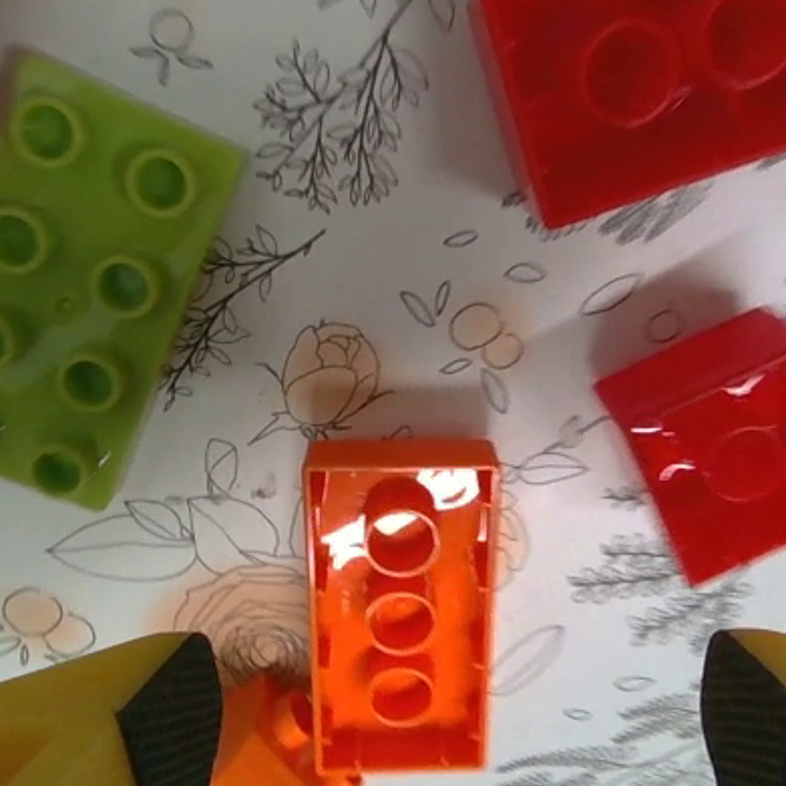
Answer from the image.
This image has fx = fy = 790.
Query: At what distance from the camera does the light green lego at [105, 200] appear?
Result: about 11.0 cm
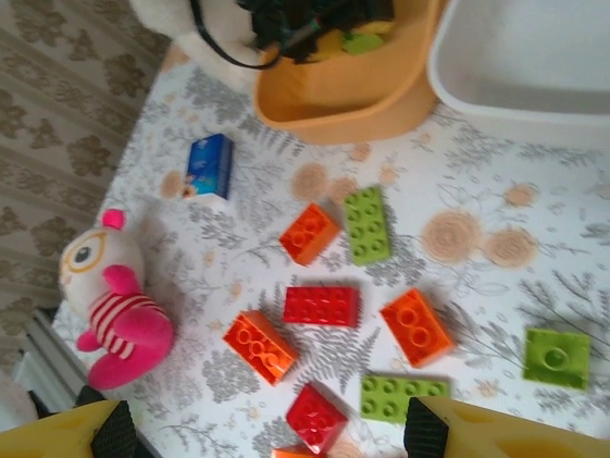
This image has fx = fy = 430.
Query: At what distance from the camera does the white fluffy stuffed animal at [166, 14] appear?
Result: about 39.8 cm
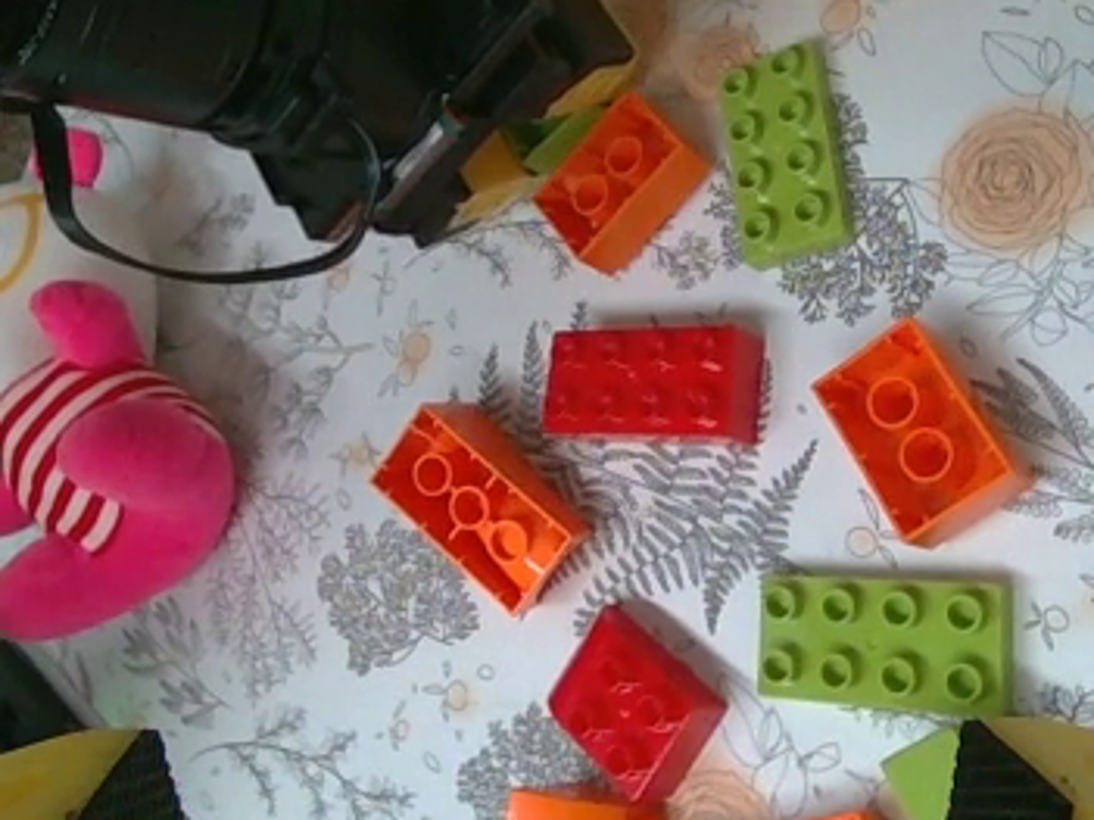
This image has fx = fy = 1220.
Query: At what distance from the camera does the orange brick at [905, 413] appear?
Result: about 30.7 cm
